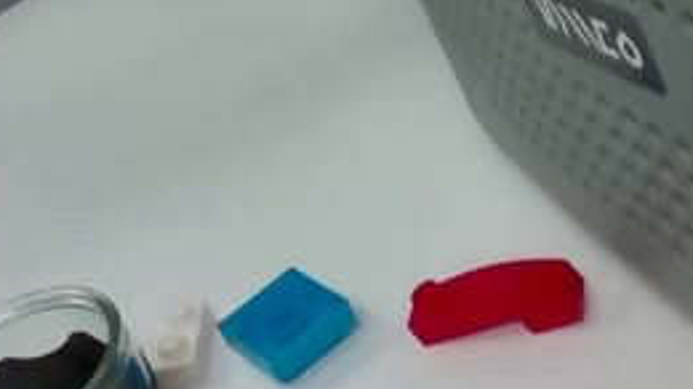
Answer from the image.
### If the curved red block at (497, 302) had been mistakenly moved to exactly where the blue block at (289, 323) is, which way would it need to go back in the image, left or right?
Right.

### Asked which side of the blue block at (289, 323) the curved red block at (497, 302) is on, which answer would be a lie, right or left?
Left.

